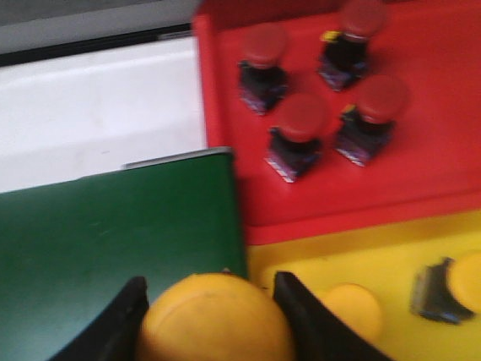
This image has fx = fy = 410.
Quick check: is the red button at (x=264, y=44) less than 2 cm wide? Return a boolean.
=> false
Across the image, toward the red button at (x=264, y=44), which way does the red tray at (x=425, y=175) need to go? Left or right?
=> left
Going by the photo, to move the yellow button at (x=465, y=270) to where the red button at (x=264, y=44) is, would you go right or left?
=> left
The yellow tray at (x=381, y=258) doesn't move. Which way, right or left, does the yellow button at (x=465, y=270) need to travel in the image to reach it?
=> left
